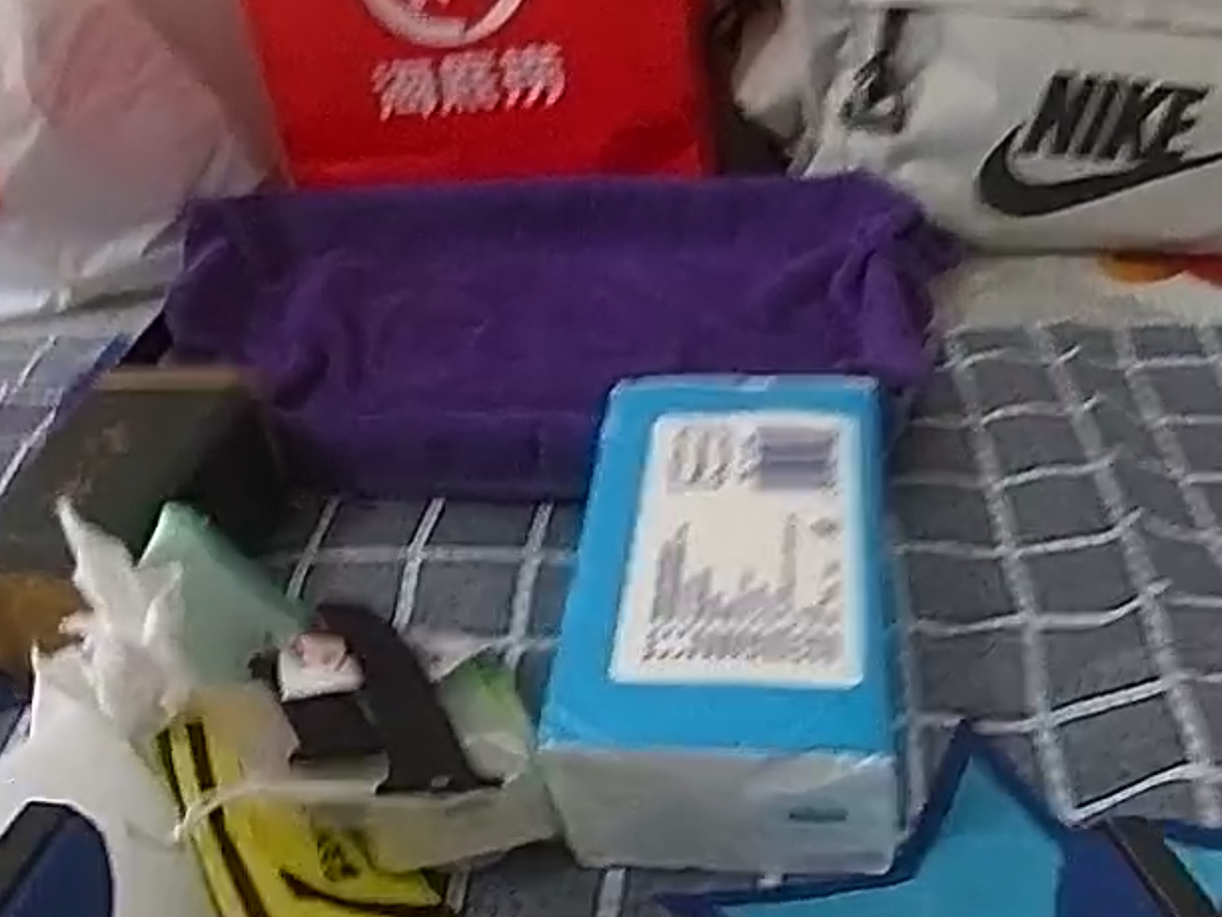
Prompt: Suppose the blue tissue pack seen at [717, 722] stays put and the white plush toy seen at [118, 686] is blown away from it. Would the white plush toy seen at [118, 686] drift to the right in the photo?
Response: no

Prompt: To avoid crossing, the arm entering from the image's right edge should take which object, the white plush toy seen at [118, 686] or the blue tissue pack seen at [717, 722]?
Response: the blue tissue pack

